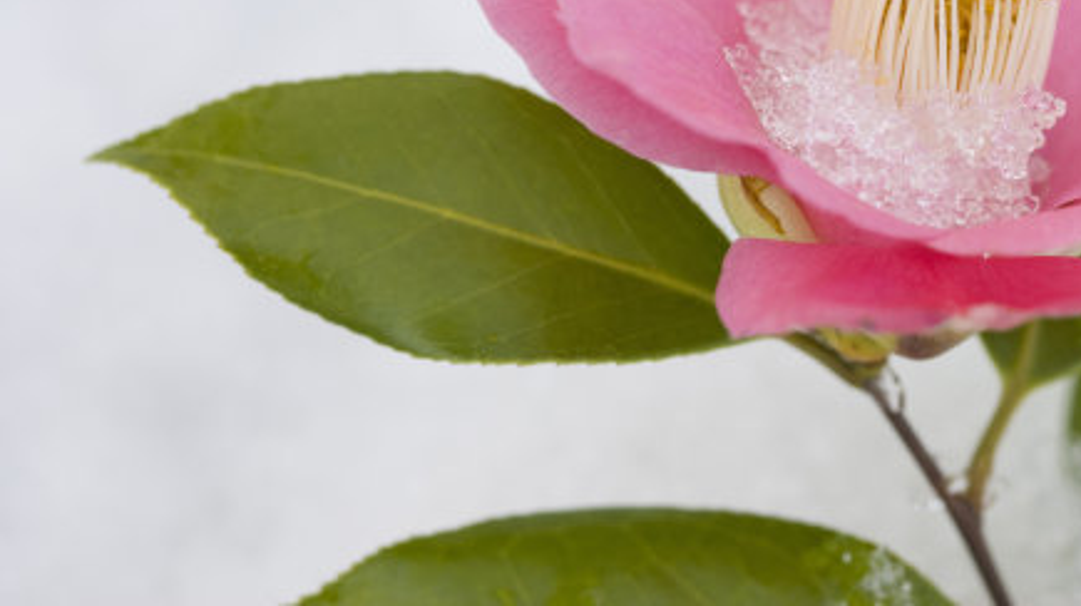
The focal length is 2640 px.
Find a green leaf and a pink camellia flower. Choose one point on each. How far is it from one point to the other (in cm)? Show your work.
Green leaf: at (443, 217), depth ≈ 19.5 cm
Pink camellia flower: at (913, 53), depth ≈ 19.2 cm
Difference across the image ≈ 3.7 cm
Depth difference = 19.5 - 19.2 = 0.3 cm
Distance = sqrt(difference across the image^2 + depth difference^2) = sqrt(3.7^2 + 0.3^2) = 3.7 cm
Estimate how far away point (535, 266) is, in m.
0.196
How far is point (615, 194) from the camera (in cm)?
20.0
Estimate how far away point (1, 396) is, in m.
0.257
